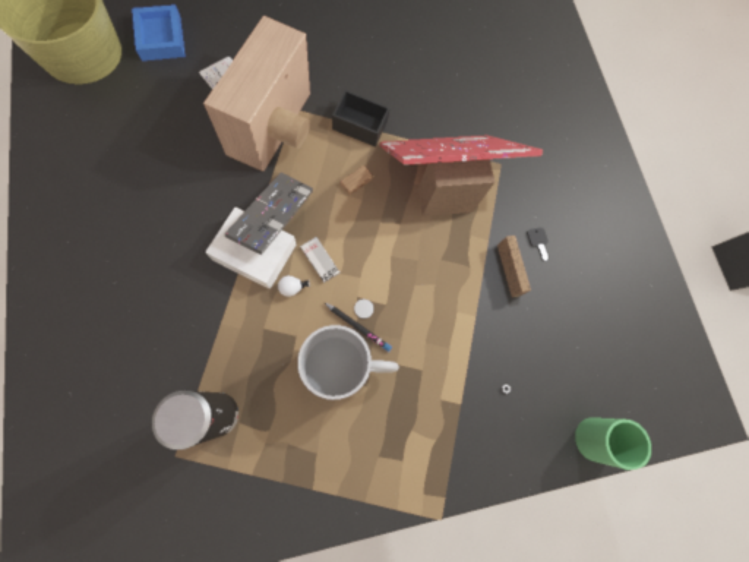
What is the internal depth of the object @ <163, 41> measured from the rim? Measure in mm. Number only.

12

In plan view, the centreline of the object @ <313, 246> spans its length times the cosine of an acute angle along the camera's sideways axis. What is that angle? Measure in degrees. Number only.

56

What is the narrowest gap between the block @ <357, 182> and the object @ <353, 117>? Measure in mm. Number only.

42

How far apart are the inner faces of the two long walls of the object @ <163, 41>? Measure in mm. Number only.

46

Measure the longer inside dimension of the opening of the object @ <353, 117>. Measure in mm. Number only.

67

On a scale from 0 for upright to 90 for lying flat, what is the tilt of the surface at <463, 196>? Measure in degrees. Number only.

0

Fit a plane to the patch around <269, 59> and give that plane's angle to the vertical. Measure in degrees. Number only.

90

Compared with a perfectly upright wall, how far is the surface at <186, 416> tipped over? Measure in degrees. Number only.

90

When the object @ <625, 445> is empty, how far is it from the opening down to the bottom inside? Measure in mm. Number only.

59

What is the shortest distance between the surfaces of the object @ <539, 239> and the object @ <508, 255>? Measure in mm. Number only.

38

